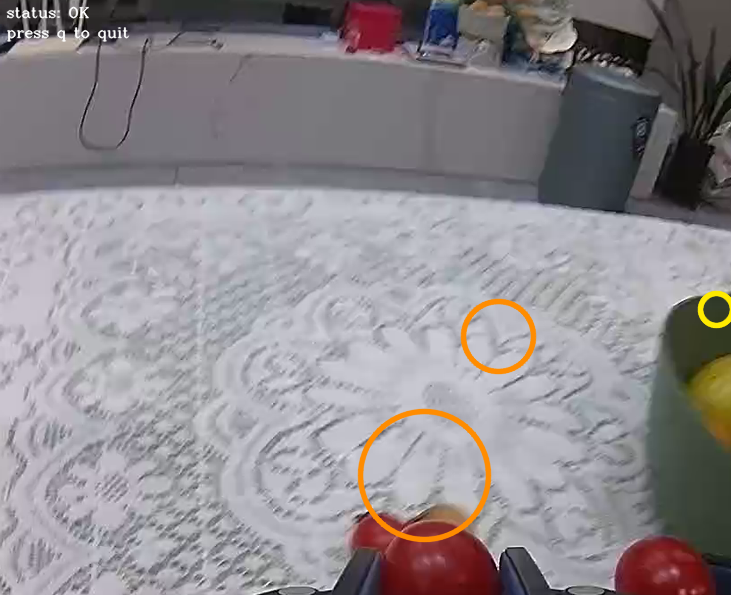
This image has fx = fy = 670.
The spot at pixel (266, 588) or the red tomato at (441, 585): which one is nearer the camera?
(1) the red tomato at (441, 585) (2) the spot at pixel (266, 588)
1
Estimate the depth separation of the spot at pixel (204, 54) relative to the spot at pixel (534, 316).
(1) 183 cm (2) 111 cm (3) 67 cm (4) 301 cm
2
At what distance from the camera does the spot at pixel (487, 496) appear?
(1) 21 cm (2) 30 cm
2
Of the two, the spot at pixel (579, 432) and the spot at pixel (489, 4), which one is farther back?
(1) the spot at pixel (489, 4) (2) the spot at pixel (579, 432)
1
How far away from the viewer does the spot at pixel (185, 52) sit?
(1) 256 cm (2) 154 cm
2
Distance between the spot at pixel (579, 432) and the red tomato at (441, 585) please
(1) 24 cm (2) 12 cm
1
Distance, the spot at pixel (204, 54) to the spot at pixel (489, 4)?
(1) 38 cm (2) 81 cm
2
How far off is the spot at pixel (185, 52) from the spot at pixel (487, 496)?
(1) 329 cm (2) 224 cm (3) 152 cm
3
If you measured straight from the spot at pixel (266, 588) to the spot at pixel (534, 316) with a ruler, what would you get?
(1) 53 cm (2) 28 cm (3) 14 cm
2
